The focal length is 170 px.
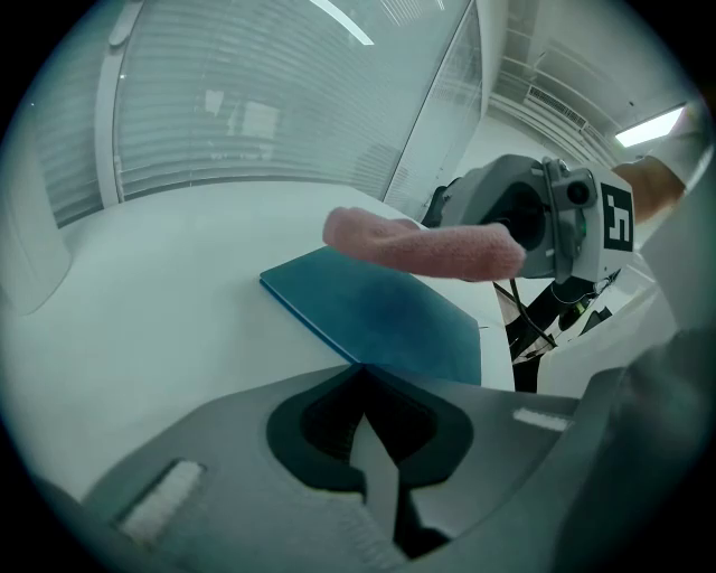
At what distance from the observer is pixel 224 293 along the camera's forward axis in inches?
4.63

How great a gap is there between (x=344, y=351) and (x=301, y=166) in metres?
0.531

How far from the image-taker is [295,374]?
0.098 meters

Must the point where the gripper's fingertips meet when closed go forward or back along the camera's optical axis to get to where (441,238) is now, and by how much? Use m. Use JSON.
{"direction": "back", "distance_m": 0.039}

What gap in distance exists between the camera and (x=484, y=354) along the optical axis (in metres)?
0.174

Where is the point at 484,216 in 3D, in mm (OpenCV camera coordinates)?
(79, -42, 88)

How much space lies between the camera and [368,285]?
18.0 cm

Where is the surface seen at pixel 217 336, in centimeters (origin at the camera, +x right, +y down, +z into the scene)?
(-9.6, 3.6, 9.3)

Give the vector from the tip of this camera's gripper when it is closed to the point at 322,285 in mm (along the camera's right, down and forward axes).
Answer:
(-42, -51, 46)

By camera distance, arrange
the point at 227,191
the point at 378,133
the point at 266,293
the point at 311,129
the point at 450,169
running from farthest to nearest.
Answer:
the point at 450,169 → the point at 378,133 → the point at 311,129 → the point at 227,191 → the point at 266,293

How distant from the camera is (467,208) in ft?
0.295

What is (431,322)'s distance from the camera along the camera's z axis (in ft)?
0.564

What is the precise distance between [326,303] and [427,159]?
151.9 centimetres

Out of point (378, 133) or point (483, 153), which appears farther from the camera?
point (483, 153)

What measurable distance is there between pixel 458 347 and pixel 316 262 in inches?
6.96

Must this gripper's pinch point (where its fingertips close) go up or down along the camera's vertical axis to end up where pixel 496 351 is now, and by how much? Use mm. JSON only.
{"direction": "down", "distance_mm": 41}

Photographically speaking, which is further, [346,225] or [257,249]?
[257,249]

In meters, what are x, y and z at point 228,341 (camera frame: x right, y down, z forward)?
(-0.087, 0.040, 0.094)

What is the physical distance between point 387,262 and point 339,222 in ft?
0.124

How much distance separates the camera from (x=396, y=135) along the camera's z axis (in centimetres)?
66.5

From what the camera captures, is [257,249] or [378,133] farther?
[378,133]

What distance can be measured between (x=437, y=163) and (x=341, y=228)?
1.875 m

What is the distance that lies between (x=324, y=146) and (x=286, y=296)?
0.539 metres

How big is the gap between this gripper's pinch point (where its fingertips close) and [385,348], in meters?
0.022

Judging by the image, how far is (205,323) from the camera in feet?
0.308

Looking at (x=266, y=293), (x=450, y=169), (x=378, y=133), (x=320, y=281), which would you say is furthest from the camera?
(x=450, y=169)

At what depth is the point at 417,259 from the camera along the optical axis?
7.6cm
